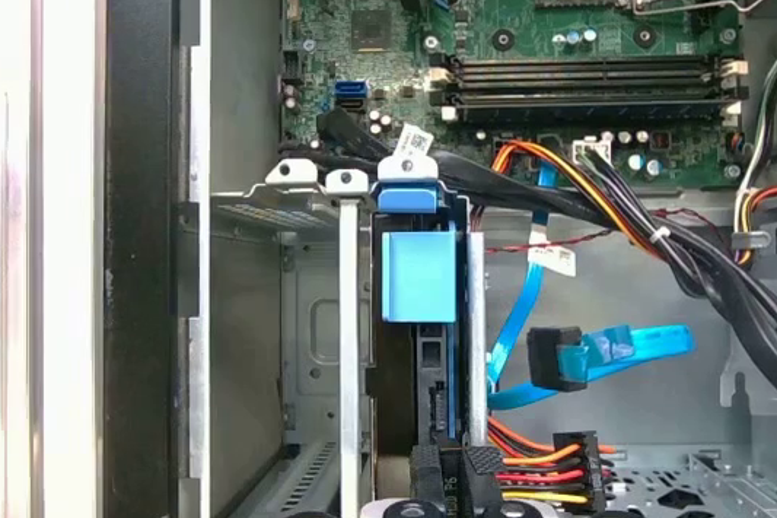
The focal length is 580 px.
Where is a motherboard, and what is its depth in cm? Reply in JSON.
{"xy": [468, 18], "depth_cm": 31.1}
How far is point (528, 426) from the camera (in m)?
0.318
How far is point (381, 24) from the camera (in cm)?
31.3
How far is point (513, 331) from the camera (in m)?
0.251
